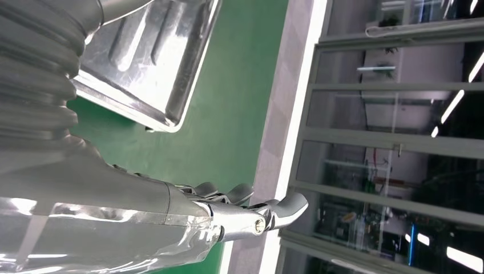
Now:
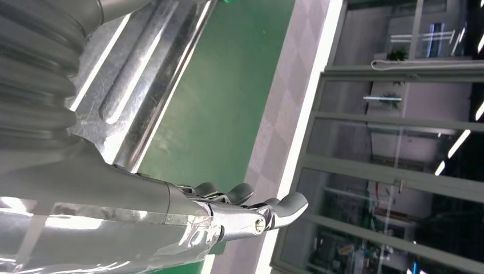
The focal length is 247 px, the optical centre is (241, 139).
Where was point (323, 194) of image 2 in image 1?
[324, 166]
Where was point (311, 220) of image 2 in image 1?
[314, 190]
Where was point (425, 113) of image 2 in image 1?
[420, 77]
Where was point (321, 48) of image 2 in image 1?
[313, 20]
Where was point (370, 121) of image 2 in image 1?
[365, 90]
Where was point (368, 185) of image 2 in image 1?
[365, 156]
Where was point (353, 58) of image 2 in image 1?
[346, 28]
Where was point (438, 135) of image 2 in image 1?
[430, 101]
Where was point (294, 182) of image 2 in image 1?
[296, 156]
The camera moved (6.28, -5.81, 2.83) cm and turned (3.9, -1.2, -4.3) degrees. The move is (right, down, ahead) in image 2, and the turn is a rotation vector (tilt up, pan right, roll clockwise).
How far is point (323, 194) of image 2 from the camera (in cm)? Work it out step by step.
In image 1: (324, 166)
Lens distortion: small
Corrected for the turn = (324, 166) rotated by (-3.9, 1.2, 4.3) degrees = (328, 190)
Disparity in x = 328 − 323 = 5 px, too small to triangulate
Depth ≈ 273.4 cm
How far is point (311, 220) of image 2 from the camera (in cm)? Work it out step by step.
In image 1: (314, 190)
Lens distortion: small
Corrected for the turn = (314, 190) rotated by (-3.9, 1.2, 4.3) degrees = (316, 214)
Disparity in y = 214 − 220 = -6 px, too small to triangulate
Depth ≈ 260.1 cm
